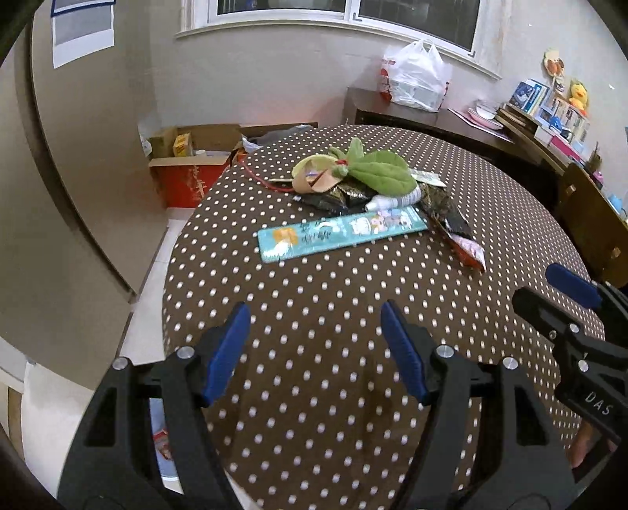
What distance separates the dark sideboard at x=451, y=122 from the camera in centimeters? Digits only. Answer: 74.3
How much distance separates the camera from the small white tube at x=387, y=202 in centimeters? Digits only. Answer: 20.0
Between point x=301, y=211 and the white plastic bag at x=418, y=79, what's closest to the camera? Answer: point x=301, y=211
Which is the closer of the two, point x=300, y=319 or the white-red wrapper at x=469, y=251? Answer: point x=300, y=319
